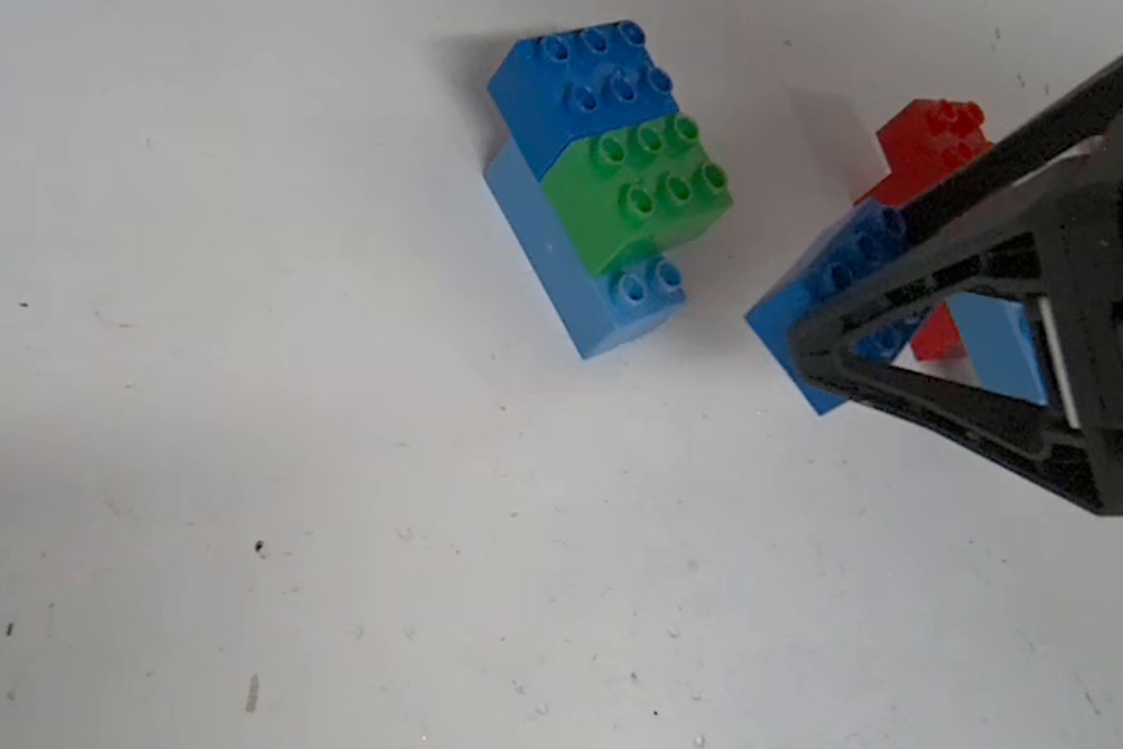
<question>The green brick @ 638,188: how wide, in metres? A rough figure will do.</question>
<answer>The green brick @ 638,188: about 0.03 m.</answer>
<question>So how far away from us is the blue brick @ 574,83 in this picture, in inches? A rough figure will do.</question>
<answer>Roughly 12 in from the viewpoint.</answer>
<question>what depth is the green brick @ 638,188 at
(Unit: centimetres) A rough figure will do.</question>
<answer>I'd say 30 cm.</answer>
